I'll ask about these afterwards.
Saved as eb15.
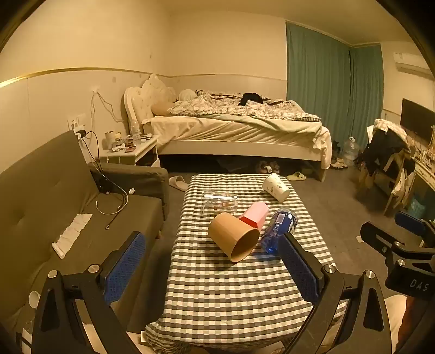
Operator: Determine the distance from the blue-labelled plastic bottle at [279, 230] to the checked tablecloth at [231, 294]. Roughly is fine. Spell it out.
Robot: seventeen centimetres
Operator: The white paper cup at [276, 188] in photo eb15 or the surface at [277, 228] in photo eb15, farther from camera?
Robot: the white paper cup at [276, 188] in photo eb15
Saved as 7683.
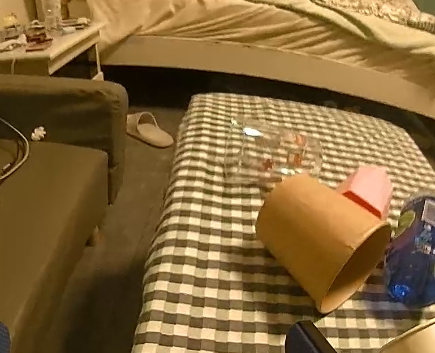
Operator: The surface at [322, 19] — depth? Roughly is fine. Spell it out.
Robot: one hundred thirty-two centimetres
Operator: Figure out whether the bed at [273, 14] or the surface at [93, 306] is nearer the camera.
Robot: the surface at [93, 306]
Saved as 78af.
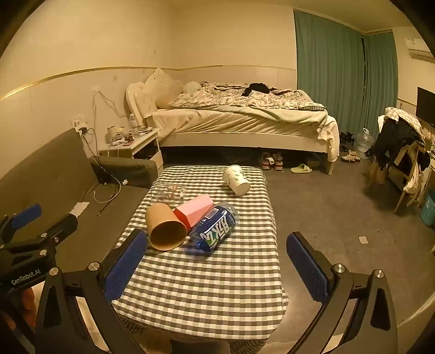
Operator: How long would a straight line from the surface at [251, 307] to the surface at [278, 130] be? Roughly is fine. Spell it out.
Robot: one hundred forty-six centimetres
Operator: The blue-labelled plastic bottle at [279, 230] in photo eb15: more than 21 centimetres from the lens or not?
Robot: yes
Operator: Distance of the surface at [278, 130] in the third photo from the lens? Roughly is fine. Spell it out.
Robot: one hundred forty-one centimetres
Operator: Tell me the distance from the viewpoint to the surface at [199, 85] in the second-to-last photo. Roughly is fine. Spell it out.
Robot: one hundred eighty-three centimetres
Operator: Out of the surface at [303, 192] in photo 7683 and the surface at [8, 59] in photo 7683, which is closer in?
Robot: the surface at [303, 192] in photo 7683
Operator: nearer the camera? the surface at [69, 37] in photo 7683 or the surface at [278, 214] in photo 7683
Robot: the surface at [278, 214] in photo 7683
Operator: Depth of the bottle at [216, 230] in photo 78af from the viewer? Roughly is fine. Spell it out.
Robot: thirty-four centimetres
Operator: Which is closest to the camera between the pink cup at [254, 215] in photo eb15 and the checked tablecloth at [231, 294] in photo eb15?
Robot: the checked tablecloth
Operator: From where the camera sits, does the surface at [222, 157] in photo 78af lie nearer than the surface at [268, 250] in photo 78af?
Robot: no
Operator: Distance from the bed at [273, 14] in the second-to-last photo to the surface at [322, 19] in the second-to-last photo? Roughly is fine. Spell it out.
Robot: twenty-one centimetres
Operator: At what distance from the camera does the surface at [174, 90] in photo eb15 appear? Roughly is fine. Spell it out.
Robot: two hundred sixty-one centimetres
